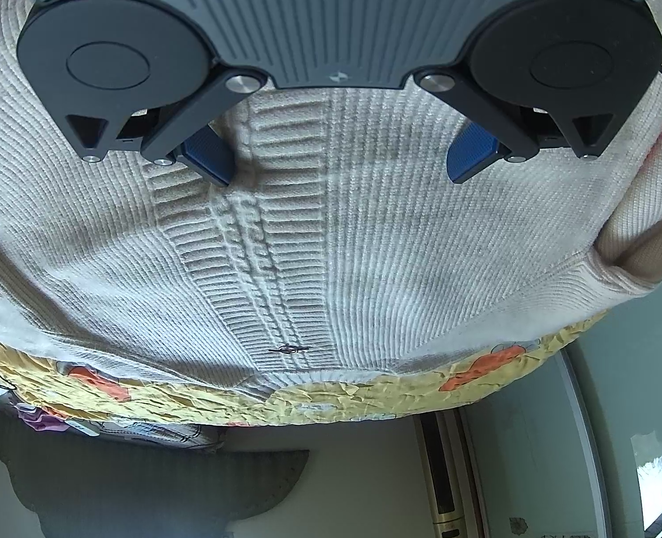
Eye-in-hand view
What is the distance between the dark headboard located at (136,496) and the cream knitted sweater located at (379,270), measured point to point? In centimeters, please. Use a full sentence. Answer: As the crow flies, the dark headboard located at (136,496) to the cream knitted sweater located at (379,270) is 168.4 centimeters.
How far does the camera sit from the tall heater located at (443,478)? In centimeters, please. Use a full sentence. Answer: The range from the camera to the tall heater located at (443,478) is 109.5 centimeters.
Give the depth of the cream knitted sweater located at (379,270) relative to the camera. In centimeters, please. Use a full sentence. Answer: The cream knitted sweater located at (379,270) sits 22.0 centimeters from the camera.
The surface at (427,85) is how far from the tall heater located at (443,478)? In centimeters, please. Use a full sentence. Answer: In the real scene, the tall heater located at (443,478) and the surface at (427,85) are separated by 143.5 centimeters, point to point.
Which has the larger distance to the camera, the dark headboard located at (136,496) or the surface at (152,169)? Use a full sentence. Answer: Out of the dark headboard located at (136,496) and the surface at (152,169), the one further from the camera is the dark headboard located at (136,496).
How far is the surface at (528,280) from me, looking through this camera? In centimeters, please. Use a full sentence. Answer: The estimated depth of the surface at (528,280) from the camera is 24.4 centimeters.
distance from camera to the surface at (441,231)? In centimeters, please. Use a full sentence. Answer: The surface at (441,231) appears at a camera distance of 19.1 centimeters.
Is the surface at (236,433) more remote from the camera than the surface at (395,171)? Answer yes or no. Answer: Yes
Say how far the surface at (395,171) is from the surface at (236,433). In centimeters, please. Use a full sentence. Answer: In the real scene, the surface at (395,171) and the surface at (236,433) are separated by 152.4 centimeters, point to point.
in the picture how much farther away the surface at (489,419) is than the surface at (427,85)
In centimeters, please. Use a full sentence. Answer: The front-to-back separation from the surface at (427,85) back to the surface at (489,419) is 114.1 centimeters.
